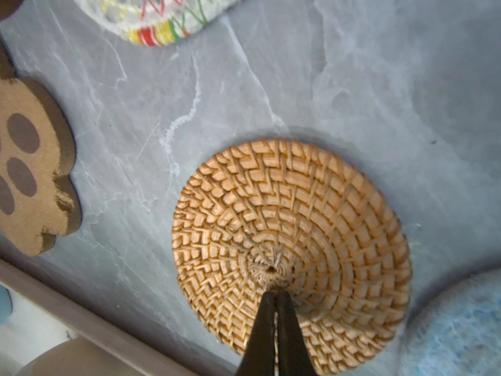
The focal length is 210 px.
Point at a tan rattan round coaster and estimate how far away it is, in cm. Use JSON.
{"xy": [283, 220], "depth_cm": 8.6}
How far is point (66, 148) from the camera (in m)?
0.111
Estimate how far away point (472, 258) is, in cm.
7.6
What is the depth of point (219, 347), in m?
0.121
